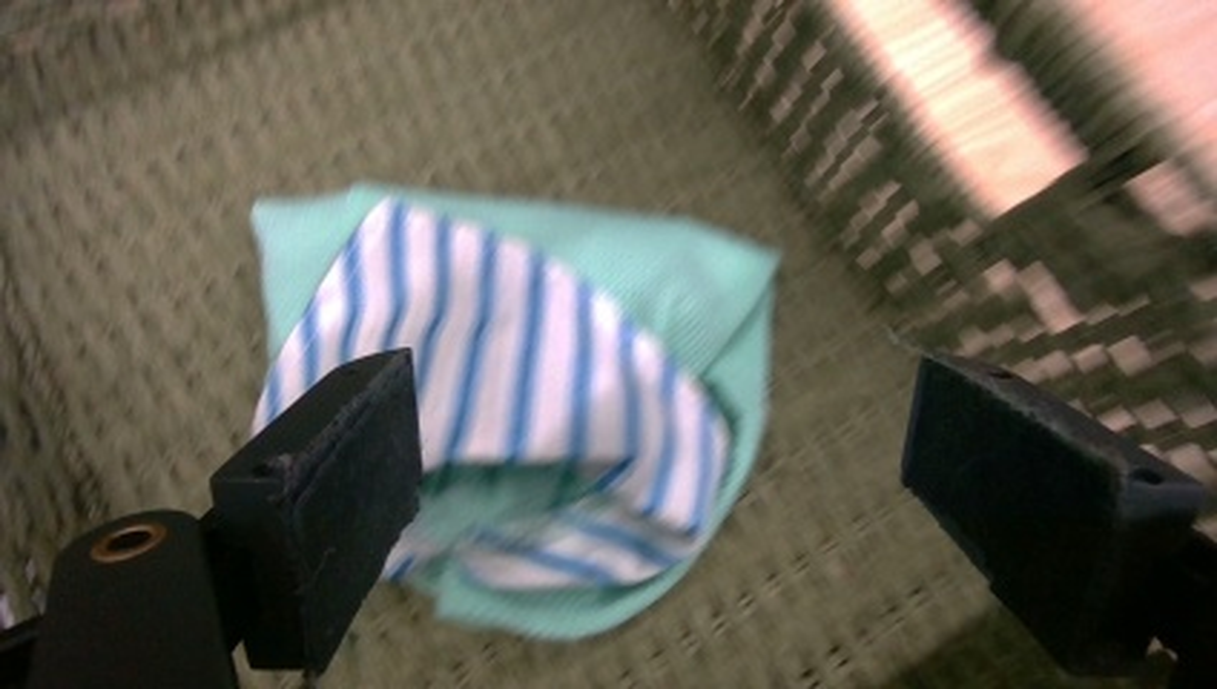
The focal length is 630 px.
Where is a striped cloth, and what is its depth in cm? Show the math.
Pixel: (555, 391)
Edges: (307, 308), (682, 558)
Size in pixels = √((682 - 307)² + (558 - 308)²) = 451 px
True size ≈ 13.4 cm
Depth = focal length · true size / size in pixels = 630 · 13.4 / 451 = 18.7 cm
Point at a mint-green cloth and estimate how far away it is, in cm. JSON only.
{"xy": [687, 277], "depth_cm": 19.9}
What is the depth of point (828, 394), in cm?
20.9
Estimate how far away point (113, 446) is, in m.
0.198
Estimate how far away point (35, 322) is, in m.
0.207
